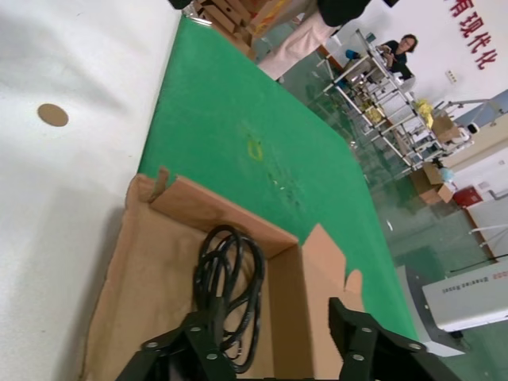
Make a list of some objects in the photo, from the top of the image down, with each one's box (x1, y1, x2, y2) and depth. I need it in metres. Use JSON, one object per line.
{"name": "metal frame cart", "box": [321, 30, 444, 172], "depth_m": 4.887}
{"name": "yellow plastic bag", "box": [414, 99, 433, 129], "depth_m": 3.973}
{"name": "open cardboard box", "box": [410, 163, 453, 205], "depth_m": 4.799}
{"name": "open cardboard box", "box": [82, 169, 364, 381], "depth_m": 0.266}
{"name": "red box", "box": [453, 187, 483, 208], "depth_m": 5.976}
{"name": "black coiled cable", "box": [194, 225, 265, 374], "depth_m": 0.301}
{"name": "white machine", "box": [423, 261, 508, 332], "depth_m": 1.888}

